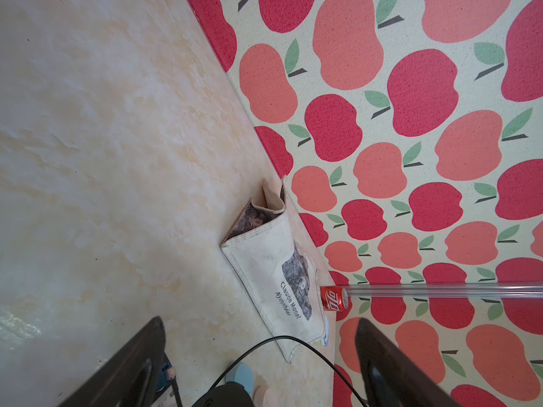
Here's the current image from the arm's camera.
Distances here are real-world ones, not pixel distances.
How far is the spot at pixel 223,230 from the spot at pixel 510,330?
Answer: Approximately 960 millimeters
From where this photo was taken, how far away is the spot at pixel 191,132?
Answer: Approximately 412 millimeters
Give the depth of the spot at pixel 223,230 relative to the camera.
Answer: Approximately 442 millimeters
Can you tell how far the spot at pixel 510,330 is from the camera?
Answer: Approximately 764 millimeters
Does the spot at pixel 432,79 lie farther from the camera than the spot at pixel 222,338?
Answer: Yep
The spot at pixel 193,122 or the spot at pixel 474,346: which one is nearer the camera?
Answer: The spot at pixel 193,122
